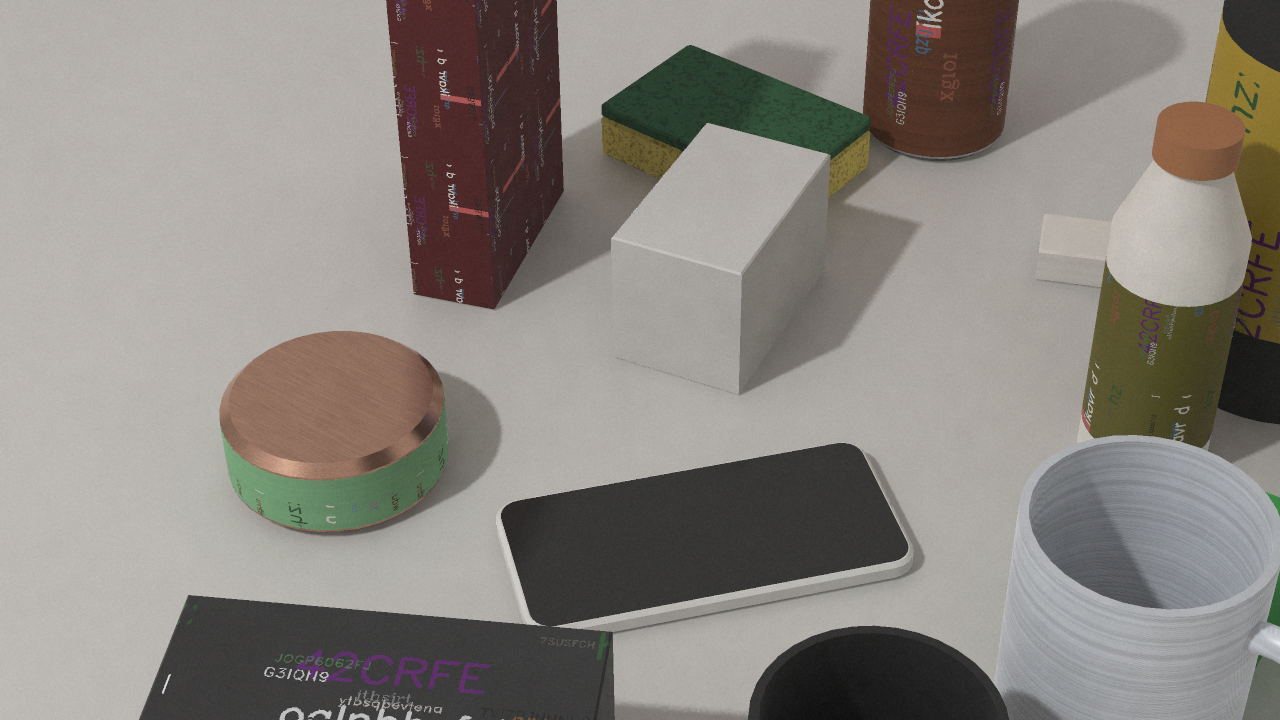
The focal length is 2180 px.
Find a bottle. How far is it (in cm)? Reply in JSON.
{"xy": [1171, 285], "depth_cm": 77.1}
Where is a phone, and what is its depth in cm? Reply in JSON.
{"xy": [702, 540], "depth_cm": 80.2}
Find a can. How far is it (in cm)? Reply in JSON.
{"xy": [334, 431], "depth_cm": 81.0}
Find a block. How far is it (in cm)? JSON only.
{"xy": [1073, 250], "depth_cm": 92.3}
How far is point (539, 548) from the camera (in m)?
0.800
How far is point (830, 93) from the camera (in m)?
1.049
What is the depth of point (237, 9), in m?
1.114
